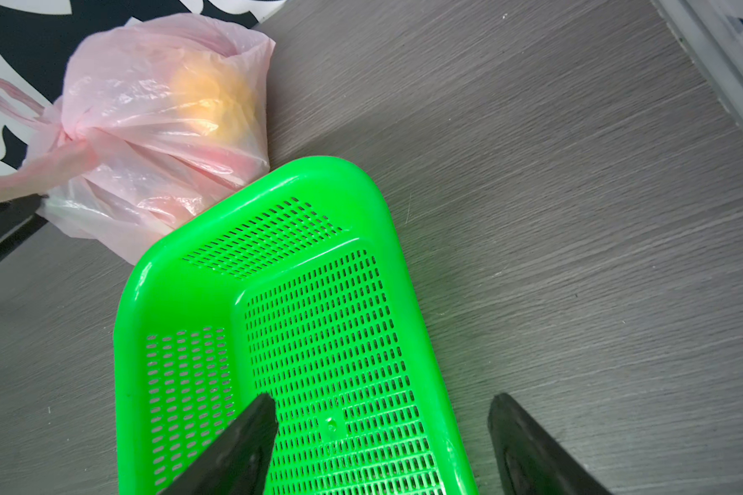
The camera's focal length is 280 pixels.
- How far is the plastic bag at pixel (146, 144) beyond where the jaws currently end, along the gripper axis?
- about 20.5 centimeters
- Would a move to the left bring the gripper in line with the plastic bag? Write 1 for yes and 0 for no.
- 1
